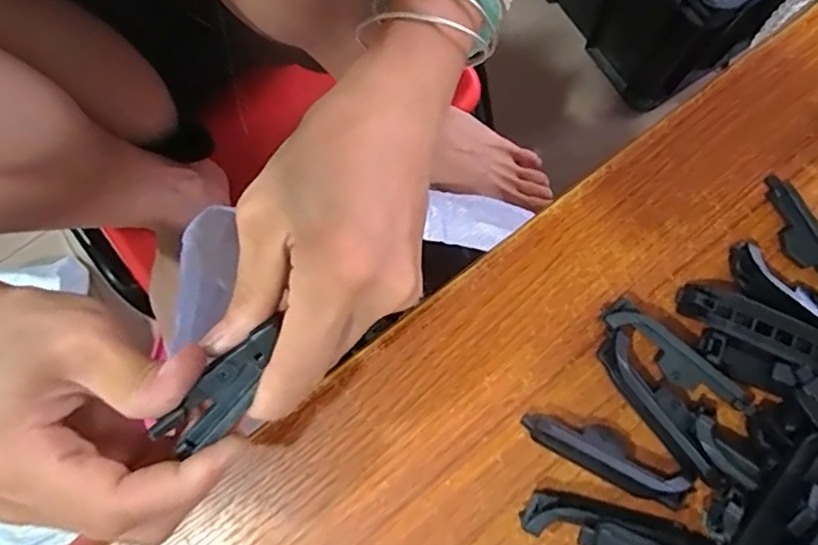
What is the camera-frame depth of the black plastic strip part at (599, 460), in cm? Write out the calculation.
Edge pixels: (526, 413), (683, 499)
True size across the line of sight ≈ 7.8 cm
Size in pixels = sqrt((683 - 526)^2 + (499 - 413)^2) = 179 px
Focal length ≈ 570 px
Distance from the camera = focal length * true size / size in pixels = 570 * 7.8 / 179 = 24.8 cm
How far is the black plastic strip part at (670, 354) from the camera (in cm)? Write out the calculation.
Edge pixels: (609, 305), (741, 410)
True size across the line of sight ≈ 7.7 cm
Size in pixels = sqrt((741 - 609)^2 + (410 - 305)^2) = 169 px
Distance from the camera = focal length * true size / size in pixels = 570 * 7.7 / 169 = 26.0 cm
